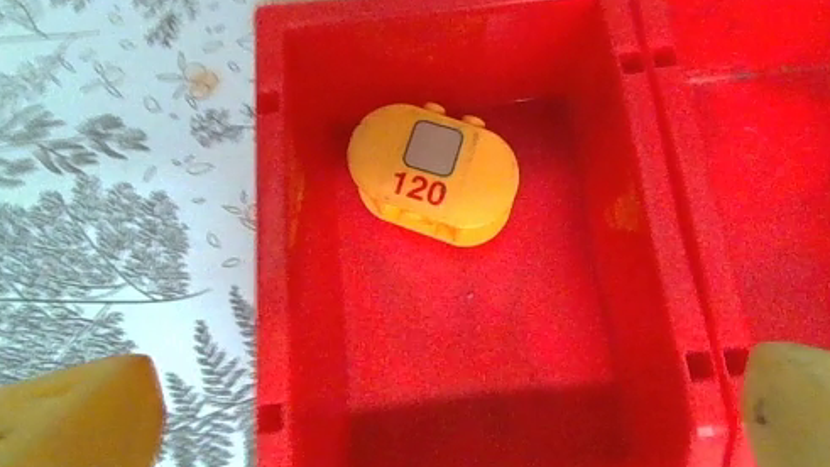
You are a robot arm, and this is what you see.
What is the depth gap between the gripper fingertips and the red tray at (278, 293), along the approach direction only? 3 inches
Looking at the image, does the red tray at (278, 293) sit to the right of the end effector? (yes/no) no
